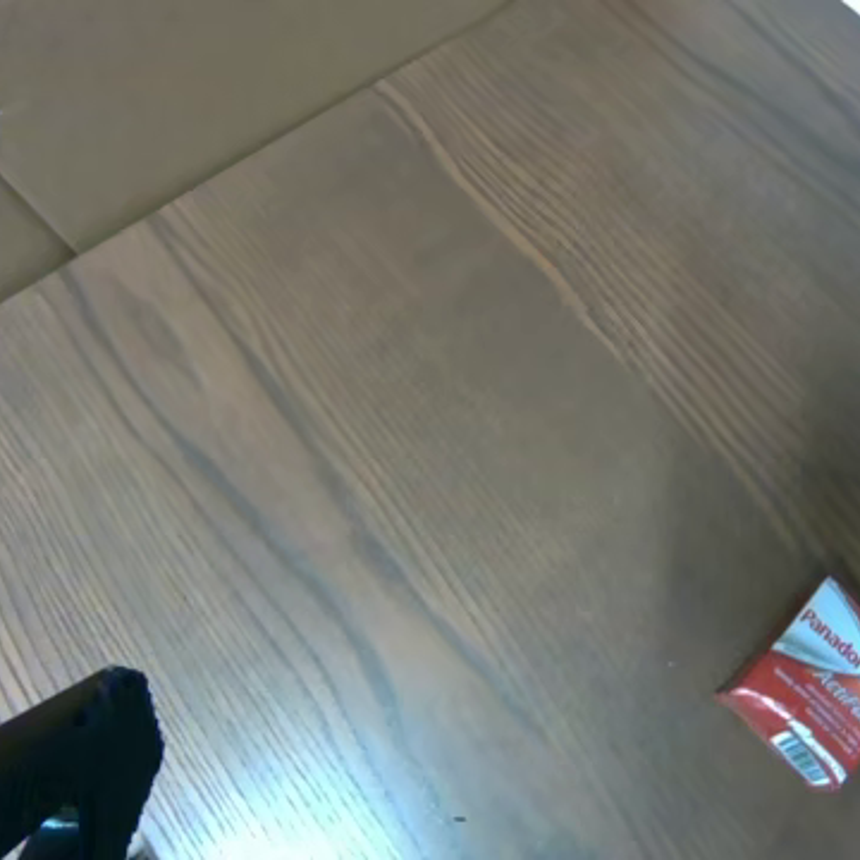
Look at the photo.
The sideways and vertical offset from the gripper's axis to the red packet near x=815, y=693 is 16.0 cm to the right and 22.4 cm down.
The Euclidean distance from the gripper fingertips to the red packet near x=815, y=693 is 35.7 cm.
